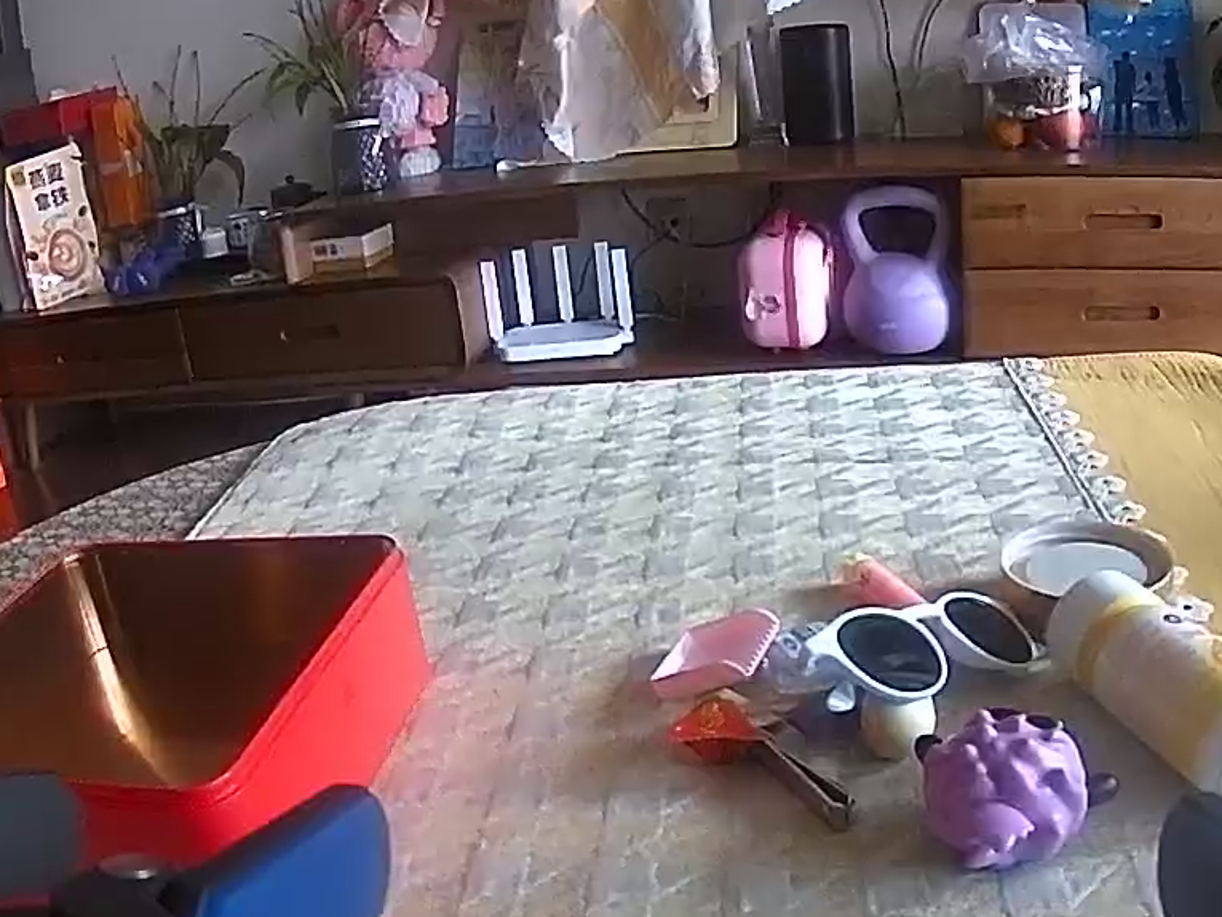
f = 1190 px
Query: If you cut the picture in two and binned the half with the knobbly purple plastic toy, which half, right or left, did you bin?
A. right
B. left
Result: A
Query: After turning this image 90 degrees to the right, is the knobbly purple plastic toy in the bottom or top half?
A. top
B. bottom
Result: B
